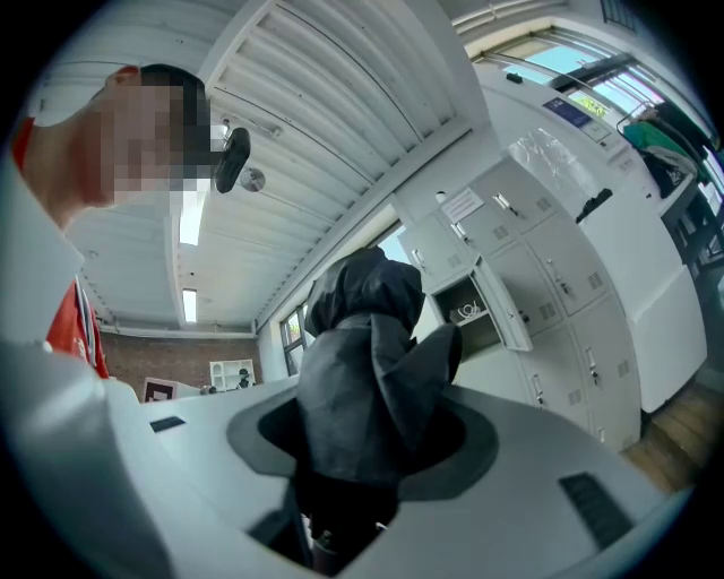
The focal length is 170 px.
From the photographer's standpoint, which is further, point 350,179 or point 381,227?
point 381,227

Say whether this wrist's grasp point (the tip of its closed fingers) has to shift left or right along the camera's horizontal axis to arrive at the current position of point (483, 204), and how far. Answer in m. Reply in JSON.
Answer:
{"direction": "right", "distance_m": 0.673}

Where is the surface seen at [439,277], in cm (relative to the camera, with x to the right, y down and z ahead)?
(43.0, -6.6, 92.1)

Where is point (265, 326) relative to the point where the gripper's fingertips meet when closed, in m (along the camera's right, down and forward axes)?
(-2.317, 0.824, 3.566)

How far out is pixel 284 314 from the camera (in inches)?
136.76

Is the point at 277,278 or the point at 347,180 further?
the point at 277,278

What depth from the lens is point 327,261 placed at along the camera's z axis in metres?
2.371

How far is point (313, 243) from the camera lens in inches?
95.97

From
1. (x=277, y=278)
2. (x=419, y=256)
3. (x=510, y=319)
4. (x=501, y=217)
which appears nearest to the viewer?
(x=510, y=319)

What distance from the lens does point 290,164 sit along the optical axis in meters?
1.384

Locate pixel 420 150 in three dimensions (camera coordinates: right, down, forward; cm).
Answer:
(59.8, -146.3, 146.8)

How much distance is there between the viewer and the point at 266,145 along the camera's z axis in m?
1.142

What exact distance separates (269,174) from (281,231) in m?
0.781

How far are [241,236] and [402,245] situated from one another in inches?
80.38

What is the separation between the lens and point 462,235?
85.5 centimetres

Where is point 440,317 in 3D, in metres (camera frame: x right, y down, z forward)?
(0.424, 0.155, 0.890)

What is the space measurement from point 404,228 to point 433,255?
1.166m

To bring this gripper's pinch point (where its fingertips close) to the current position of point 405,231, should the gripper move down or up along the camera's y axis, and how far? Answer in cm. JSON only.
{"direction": "up", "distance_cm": 44.5}

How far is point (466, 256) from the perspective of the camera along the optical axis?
831 mm

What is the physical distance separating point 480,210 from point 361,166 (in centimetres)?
141.2

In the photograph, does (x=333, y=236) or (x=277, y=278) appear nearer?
(x=333, y=236)

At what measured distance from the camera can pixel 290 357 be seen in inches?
133.41

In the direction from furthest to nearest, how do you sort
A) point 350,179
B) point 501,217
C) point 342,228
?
point 342,228, point 350,179, point 501,217

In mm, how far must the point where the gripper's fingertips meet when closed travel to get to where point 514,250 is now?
969

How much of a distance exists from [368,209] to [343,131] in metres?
0.879

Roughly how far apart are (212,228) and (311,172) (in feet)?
4.580

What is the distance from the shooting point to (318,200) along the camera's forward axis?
73.38 inches
